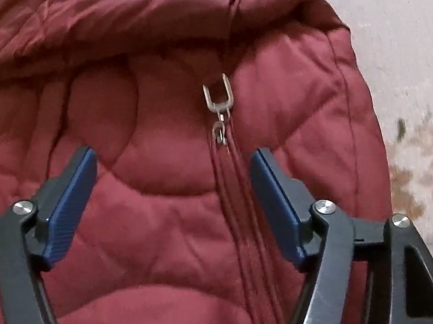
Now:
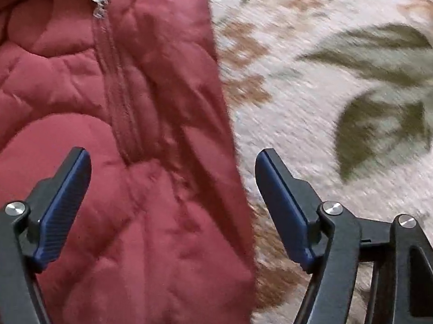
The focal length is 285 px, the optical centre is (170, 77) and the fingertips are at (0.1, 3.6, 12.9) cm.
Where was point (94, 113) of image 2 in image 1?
[224, 296]
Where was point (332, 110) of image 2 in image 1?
out of view
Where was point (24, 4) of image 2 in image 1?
[92, 77]
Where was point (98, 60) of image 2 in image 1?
[226, 217]
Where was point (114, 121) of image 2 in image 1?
[254, 313]
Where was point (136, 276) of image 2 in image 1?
out of view
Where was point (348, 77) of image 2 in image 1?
out of view
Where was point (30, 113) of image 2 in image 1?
[123, 277]
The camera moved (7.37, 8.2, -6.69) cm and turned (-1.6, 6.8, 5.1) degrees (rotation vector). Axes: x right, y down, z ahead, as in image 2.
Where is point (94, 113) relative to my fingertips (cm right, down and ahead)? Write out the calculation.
In image 1: (224, 296)
Lens distortion: too large to triangulate
Depth ≈ 18.0 cm
Right of the camera ≈ -5.0 cm
Down from the camera ≈ 2.4 cm
Offset = (right, down, depth) - fingertips = (-5.0, 2.4, 18.0) - (0.1, 3.6, 12.9) = (-5.1, -1.2, 5.1) cm
Between the fingers? no
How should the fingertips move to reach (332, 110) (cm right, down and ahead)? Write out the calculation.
In image 1: out of view, so can't triangulate
Depth ≈ 15.1 cm
Right of the camera ≈ 9.8 cm
Down from the camera ≈ 2.0 cm
Offset = (right, down, depth) - fingertips = (9.8, 2.0, 15.1) - (0.1, 3.6, 12.9) = (9.7, -1.6, 2.2) cm
Between the fingers? no
